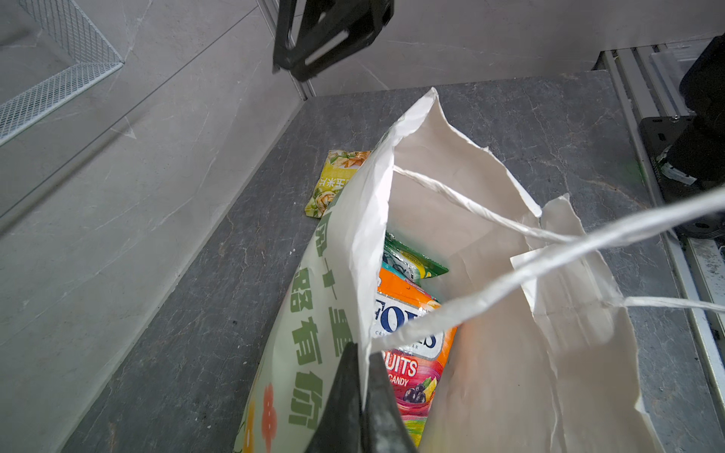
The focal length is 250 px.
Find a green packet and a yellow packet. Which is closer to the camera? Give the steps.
Green packet: at (409, 261), depth ≈ 26.2 cm
Yellow packet: at (343, 162), depth ≈ 47.0 cm
Compare the depths: 26.2 < 47.0
Answer: green packet
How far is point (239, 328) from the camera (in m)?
0.388
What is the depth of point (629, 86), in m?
0.449
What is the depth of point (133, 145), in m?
0.428
